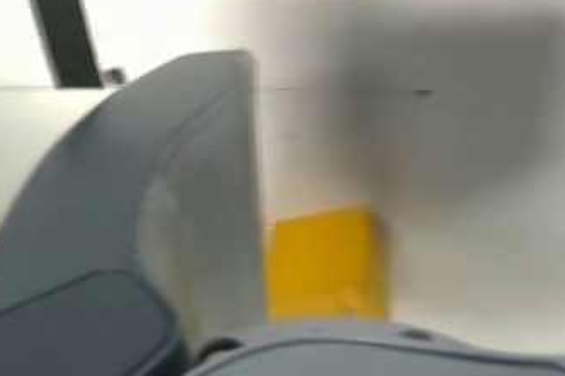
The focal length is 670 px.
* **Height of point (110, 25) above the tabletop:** 0 in.
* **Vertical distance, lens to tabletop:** 8 in.
